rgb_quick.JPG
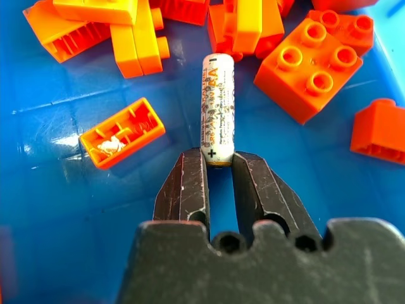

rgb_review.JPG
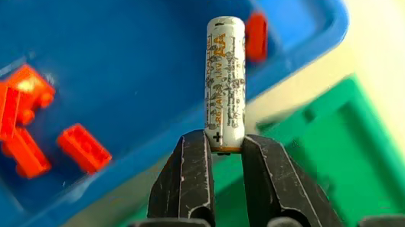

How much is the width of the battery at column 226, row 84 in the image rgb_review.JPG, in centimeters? Approximately 1.5cm.
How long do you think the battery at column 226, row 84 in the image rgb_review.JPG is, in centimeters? Looks like 5.2cm.
